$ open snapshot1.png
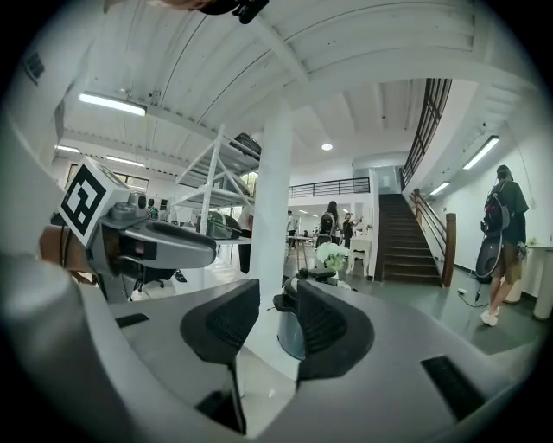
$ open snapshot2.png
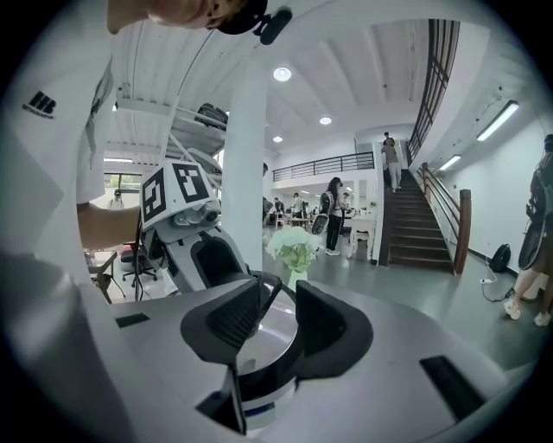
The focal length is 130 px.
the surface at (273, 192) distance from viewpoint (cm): 762
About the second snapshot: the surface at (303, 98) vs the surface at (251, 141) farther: surface at (303, 98)
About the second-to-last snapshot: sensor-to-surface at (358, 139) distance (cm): 572
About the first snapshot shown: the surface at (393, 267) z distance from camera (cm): 202
